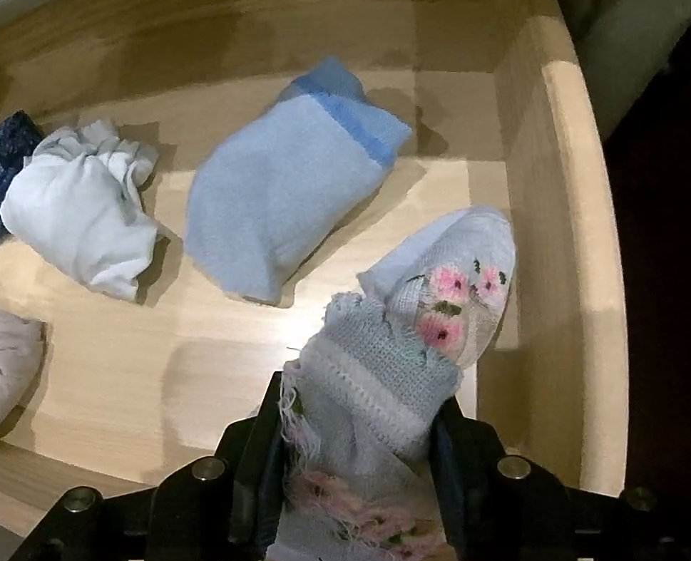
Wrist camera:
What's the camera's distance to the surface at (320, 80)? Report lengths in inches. 6.2
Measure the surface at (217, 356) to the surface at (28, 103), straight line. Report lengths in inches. 10.1
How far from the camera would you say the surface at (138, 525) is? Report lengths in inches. 2.6
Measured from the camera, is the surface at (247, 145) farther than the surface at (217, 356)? No
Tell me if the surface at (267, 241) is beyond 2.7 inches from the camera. Yes
